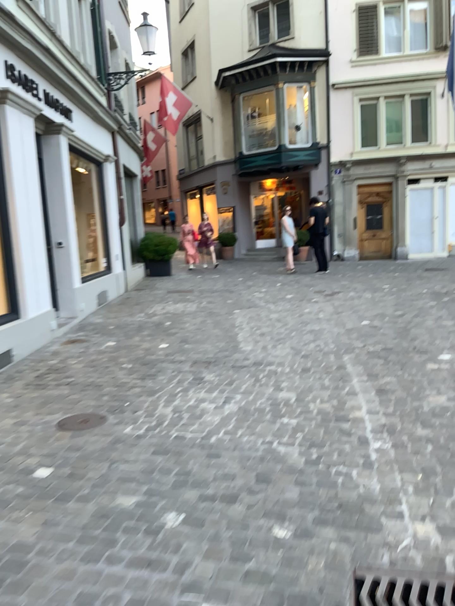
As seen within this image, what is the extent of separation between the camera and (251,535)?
7.00 feet

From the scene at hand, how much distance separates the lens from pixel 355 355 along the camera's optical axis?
15.8 ft

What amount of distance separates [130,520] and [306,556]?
2.58 feet

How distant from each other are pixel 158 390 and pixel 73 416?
726mm

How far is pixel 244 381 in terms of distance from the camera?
416 cm

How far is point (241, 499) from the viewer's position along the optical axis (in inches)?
94.7

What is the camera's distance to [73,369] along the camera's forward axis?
14.9 feet

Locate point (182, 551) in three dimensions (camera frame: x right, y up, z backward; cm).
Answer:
(-18, -103, -203)

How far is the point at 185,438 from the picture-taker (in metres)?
3.11

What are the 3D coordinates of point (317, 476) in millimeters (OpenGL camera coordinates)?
(469, -926, -2605)

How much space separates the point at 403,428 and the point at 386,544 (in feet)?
3.82

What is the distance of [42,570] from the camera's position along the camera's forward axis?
1932mm

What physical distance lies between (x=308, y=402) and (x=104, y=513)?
5.81 ft

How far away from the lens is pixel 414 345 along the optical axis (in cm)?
499

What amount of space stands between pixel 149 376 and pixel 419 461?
2351mm

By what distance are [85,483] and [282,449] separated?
1.09 meters

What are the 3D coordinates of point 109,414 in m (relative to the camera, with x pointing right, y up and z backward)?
(-0.81, -0.82, -3.50)

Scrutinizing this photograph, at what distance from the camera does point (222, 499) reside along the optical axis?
241cm
